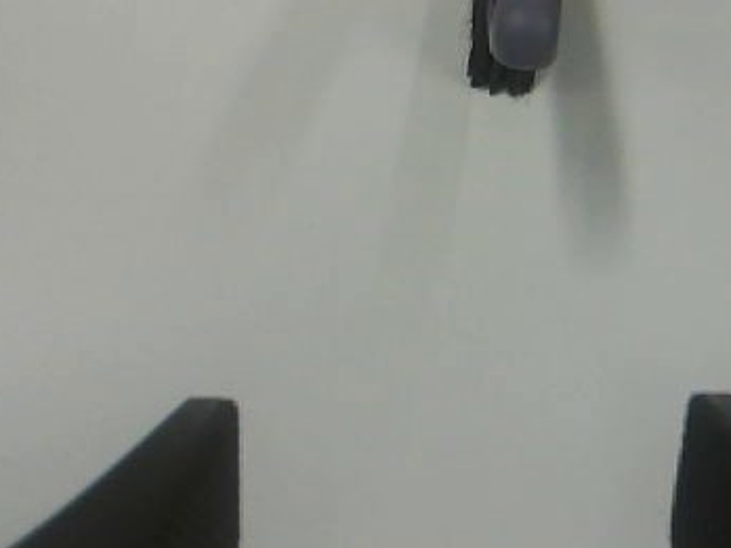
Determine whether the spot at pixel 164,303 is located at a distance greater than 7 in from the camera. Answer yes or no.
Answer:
yes
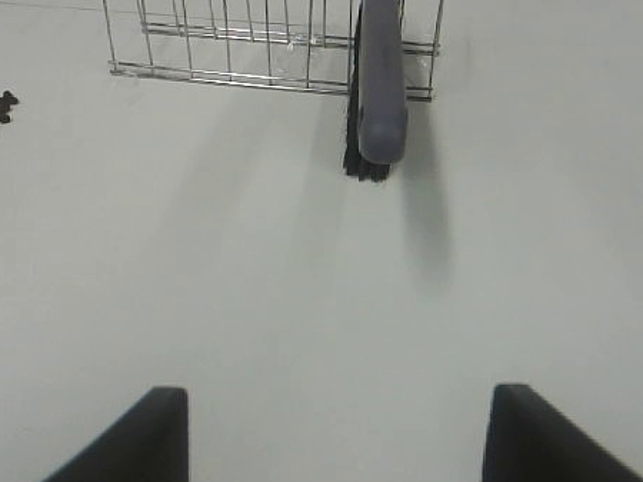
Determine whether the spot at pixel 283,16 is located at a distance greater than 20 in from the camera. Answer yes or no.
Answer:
yes
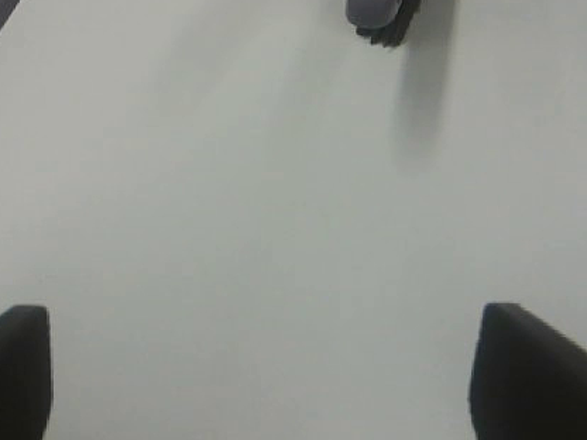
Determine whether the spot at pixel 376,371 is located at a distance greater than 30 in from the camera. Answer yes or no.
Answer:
no
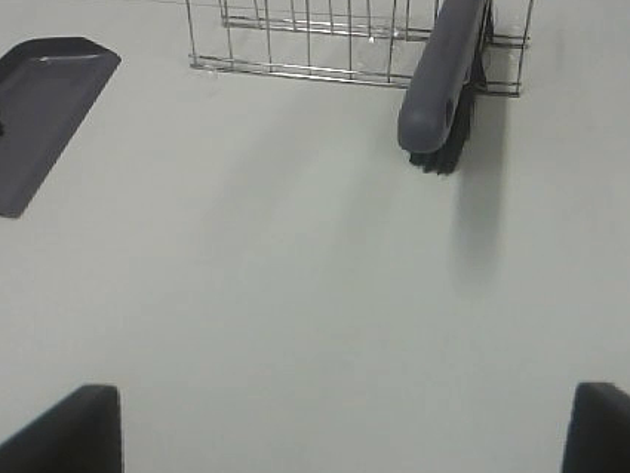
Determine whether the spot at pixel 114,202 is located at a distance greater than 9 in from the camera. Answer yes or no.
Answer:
yes
